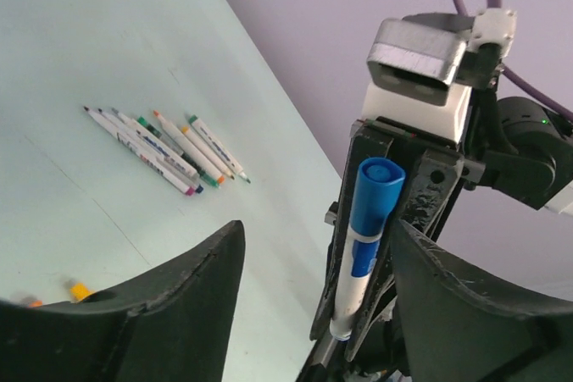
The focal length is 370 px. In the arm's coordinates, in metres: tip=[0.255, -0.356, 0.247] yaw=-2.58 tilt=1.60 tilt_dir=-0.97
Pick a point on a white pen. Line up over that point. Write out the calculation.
White pen: pixel (117, 130)
Spot straight below the gripper: (317, 228)
Error right in the picture ≈ -0.050 m
Error up in the picture ≈ 0.200 m
Picture right, in the arm's axes = (cos(yaw), sin(yaw)) = (cos(-2.58), sin(-2.58)) = (-0.846, -0.533)
Picture up, in the arm's axes = (-sin(yaw), cos(yaw)) = (0.533, -0.846)
Move = error right · picture right + error up · picture up = -0.050 · (-0.846, -0.533) + 0.200 · (0.533, -0.846) = (0.149, -0.143) m
New position = tip + move = (0.255, -0.356) + (0.149, -0.143) = (0.404, -0.499) m
Distance to move = √(0.149² + (-0.143)²) = 0.207 m
Lined up already (within 0.02 m)? 0.207 ≥ 0.02, so no
